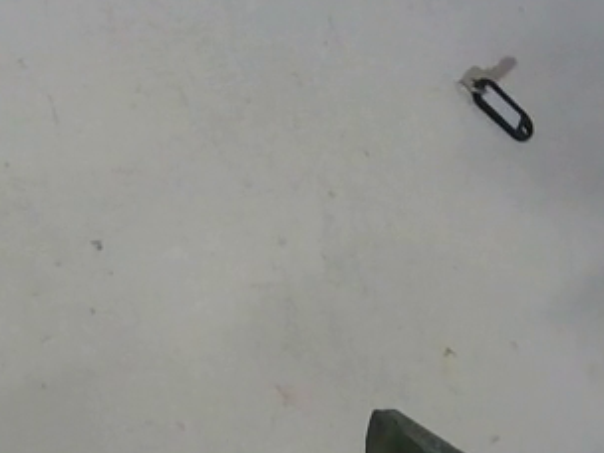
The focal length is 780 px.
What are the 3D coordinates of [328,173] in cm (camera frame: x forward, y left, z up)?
(42.0, -1.3, 2.6)

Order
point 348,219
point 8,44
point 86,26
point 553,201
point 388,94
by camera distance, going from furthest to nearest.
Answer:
point 553,201
point 388,94
point 348,219
point 86,26
point 8,44

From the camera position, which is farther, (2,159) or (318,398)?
(318,398)

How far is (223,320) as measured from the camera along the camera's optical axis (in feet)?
1.162

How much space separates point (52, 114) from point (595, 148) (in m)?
0.350

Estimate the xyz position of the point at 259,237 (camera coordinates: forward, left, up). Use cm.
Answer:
(38.3, 2.1, -0.6)

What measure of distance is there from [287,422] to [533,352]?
0.162 meters

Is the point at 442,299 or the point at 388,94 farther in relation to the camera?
the point at 388,94

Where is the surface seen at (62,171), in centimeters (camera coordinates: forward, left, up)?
(34.4, 10.7, 2.5)

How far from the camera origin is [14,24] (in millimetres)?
363

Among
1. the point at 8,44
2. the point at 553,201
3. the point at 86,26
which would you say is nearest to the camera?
the point at 8,44

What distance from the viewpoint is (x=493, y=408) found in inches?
16.24

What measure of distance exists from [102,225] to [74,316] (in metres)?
0.046

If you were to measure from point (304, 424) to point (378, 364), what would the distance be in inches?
2.12

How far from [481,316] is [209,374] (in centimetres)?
16.5

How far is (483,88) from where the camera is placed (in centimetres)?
50.4

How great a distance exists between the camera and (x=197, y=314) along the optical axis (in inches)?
13.73

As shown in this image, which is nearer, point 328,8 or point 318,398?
point 318,398

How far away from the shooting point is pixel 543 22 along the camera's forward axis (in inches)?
22.18

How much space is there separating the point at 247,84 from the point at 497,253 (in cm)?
16.8

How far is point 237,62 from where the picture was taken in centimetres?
42.0

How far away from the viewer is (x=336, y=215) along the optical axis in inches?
16.19

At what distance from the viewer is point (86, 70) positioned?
37.2 cm
